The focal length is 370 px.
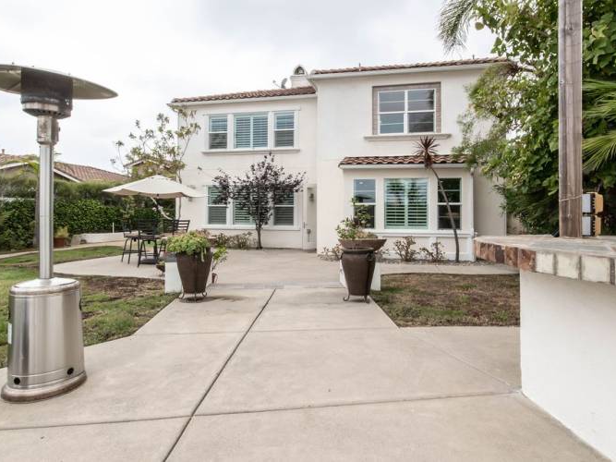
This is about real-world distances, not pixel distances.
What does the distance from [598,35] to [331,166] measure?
9.48 meters

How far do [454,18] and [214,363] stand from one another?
26.9 feet

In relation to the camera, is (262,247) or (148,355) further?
(262,247)

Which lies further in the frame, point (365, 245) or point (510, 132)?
point (510, 132)

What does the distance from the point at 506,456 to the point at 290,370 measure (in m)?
1.85

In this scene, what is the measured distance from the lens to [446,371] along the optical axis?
337 cm

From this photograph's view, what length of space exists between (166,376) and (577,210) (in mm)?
3761

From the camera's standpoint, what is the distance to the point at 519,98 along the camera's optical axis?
25.1 ft

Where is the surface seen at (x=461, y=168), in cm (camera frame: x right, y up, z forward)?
(500, 203, 1195)

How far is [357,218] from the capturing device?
9.85 meters

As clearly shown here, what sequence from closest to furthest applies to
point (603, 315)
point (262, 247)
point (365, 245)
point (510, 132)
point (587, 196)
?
1. point (603, 315)
2. point (587, 196)
3. point (365, 245)
4. point (510, 132)
5. point (262, 247)

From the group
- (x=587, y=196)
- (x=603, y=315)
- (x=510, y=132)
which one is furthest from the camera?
(x=510, y=132)

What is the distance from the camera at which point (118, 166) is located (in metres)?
16.7

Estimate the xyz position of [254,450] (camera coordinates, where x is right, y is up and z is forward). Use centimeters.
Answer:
(-32, -133, 224)

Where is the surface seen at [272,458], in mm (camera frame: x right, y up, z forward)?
(-204, -1328, 2159)

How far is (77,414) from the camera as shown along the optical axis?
2734mm

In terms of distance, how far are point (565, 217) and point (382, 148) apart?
1073 centimetres

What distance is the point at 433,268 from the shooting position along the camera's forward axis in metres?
10.4

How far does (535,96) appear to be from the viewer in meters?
6.18

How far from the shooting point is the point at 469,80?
12623mm

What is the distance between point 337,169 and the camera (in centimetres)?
1350

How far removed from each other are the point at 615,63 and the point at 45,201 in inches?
252

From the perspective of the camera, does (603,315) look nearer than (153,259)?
Yes
